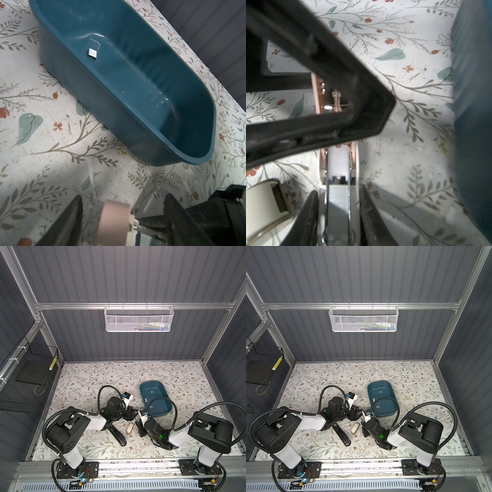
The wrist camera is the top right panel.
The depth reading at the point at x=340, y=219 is 8.1cm.
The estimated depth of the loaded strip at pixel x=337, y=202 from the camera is 8.3cm.
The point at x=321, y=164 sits 8.4cm from the camera.
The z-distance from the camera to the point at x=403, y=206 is 10.0cm.
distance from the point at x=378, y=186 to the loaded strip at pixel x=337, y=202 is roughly 3.3cm
